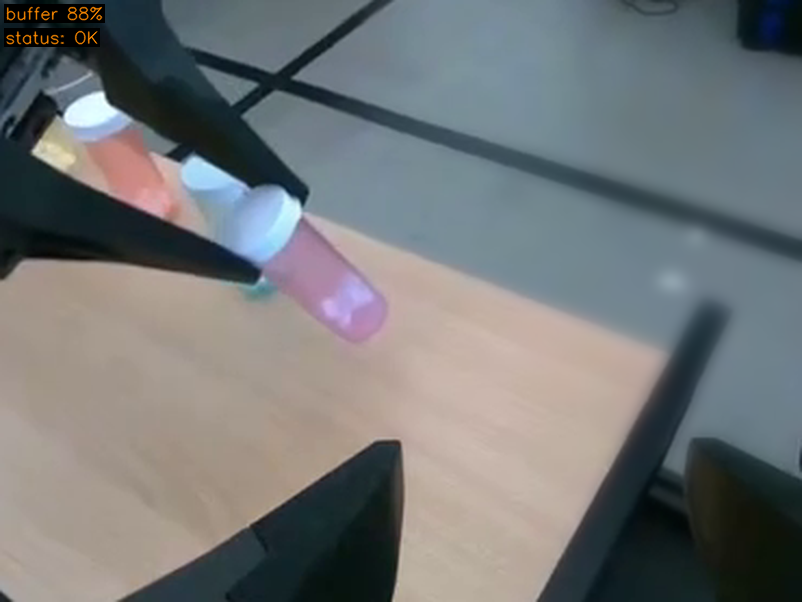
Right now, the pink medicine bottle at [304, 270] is 5.6 inches from the gripper tips.
